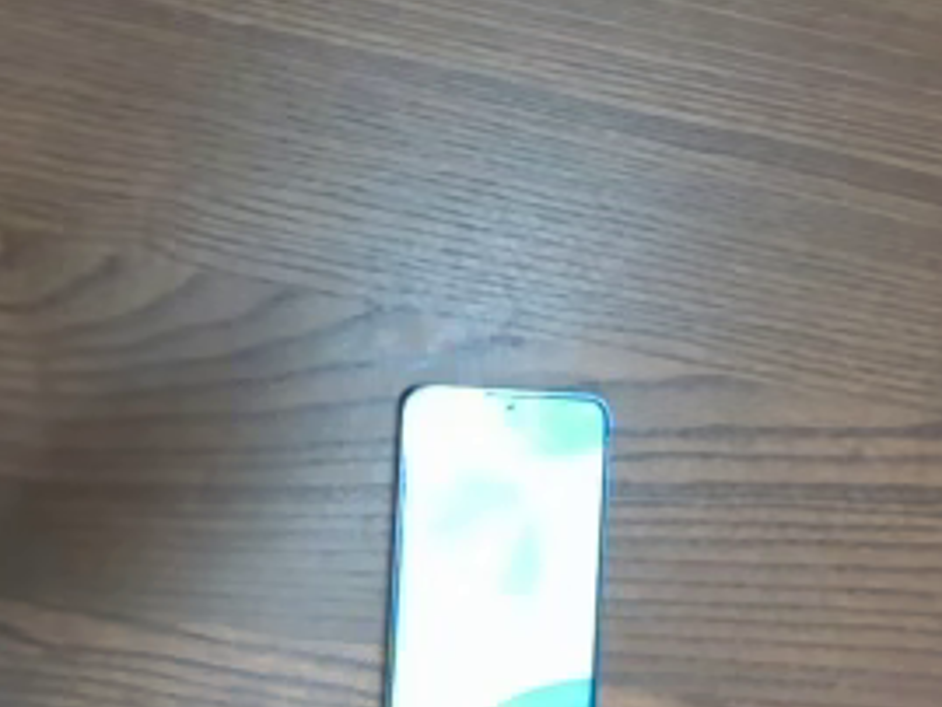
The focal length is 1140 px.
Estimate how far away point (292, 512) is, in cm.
39.9
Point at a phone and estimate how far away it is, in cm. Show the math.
Pixel: (506, 449)
Opposite edges: (394, 611), (597, 622)
Size in pixels = √((597 − 394)² + (622 − 611)²) = 203 px
Physical size ≈ 7.3 cm
Distance from the camera = focal length × physical size / size in pixels = 1140 × 7.3 / 203 = 41.0 cm
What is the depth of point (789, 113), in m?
0.438
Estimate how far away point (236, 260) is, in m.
0.401
